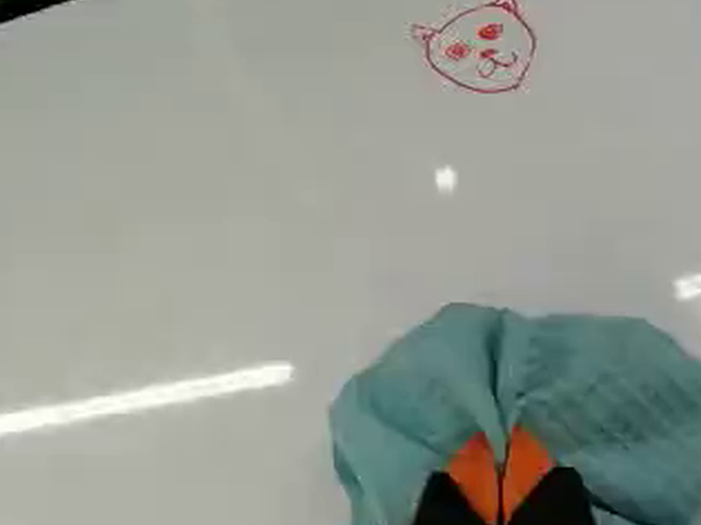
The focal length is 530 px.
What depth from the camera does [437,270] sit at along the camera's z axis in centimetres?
31.1

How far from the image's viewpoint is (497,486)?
0.458 feet

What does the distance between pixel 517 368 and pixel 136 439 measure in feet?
0.778

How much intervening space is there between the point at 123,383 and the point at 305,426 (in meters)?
0.119

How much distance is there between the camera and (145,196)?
41.8cm

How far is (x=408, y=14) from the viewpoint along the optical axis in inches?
16.82

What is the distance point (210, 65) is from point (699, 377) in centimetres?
41.5

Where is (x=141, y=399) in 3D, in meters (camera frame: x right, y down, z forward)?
(-0.116, 0.080, 0.336)

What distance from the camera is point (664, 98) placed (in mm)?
314

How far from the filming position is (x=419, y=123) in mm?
372

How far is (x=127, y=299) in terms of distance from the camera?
377 mm

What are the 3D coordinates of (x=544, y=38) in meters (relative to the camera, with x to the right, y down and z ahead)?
(0.132, -0.152, 0.372)

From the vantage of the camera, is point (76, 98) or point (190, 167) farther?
point (76, 98)

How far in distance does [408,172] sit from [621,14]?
18.3cm

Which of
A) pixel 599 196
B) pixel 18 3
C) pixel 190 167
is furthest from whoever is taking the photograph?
pixel 18 3

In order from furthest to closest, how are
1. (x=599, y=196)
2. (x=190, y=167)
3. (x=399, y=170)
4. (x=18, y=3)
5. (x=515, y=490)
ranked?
(x=18, y=3) > (x=190, y=167) > (x=399, y=170) > (x=599, y=196) > (x=515, y=490)

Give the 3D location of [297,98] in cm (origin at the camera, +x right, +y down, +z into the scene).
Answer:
(-3.2, -11.0, 42.0)

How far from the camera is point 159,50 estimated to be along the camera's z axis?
49.6 centimetres

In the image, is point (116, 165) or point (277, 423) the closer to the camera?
point (277, 423)

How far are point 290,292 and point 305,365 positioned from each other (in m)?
0.050

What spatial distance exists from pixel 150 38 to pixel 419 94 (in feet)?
0.780

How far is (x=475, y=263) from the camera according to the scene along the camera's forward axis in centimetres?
30.4

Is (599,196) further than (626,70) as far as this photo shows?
No
